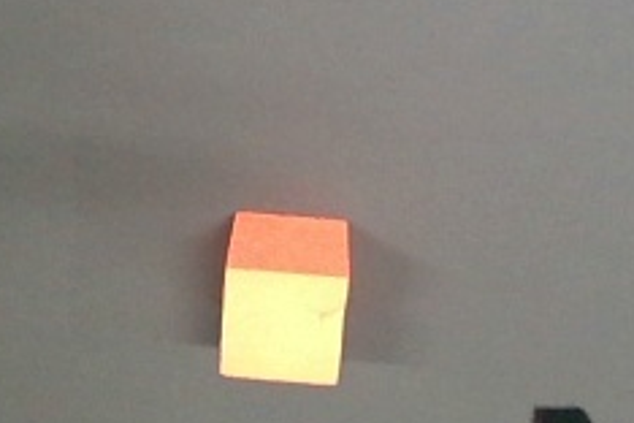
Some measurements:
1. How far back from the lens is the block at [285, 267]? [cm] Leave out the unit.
51.4
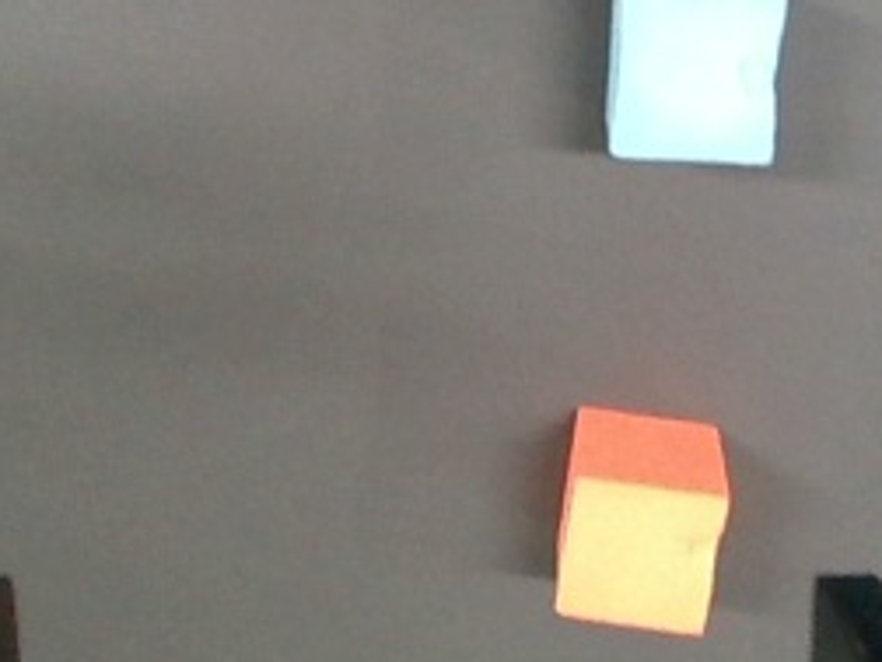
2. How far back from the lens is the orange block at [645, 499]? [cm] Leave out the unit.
52.7
